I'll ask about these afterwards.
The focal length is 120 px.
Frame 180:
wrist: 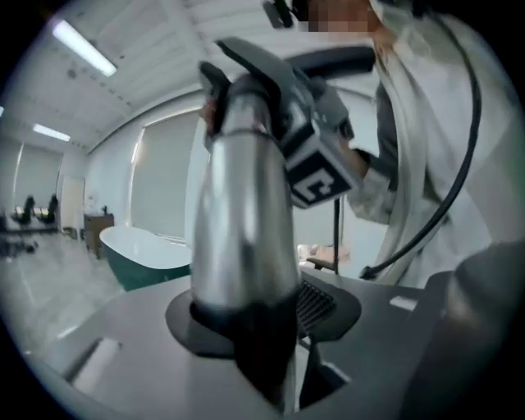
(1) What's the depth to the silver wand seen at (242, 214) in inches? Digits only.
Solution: 3.4
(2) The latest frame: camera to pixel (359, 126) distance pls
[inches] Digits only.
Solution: 50.4
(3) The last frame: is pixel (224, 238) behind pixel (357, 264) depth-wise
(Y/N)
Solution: N
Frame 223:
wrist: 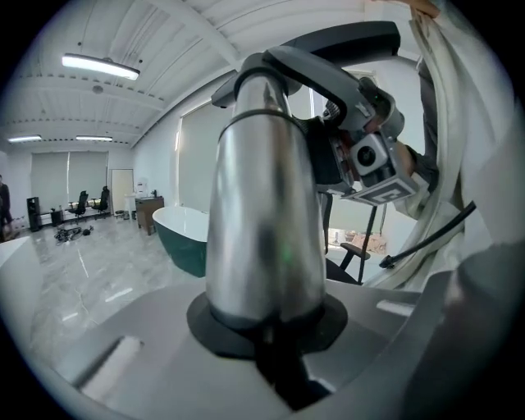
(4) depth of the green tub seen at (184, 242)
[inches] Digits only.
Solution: 42.3
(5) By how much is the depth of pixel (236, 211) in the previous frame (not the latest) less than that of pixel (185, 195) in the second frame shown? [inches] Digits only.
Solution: 86.9
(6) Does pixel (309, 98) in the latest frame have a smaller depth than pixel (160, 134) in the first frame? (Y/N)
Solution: Y
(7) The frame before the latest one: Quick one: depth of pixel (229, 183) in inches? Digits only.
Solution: 3.4
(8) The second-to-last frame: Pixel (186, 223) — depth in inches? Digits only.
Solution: 52.5
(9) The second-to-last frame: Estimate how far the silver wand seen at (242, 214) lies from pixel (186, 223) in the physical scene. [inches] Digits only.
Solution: 60.5
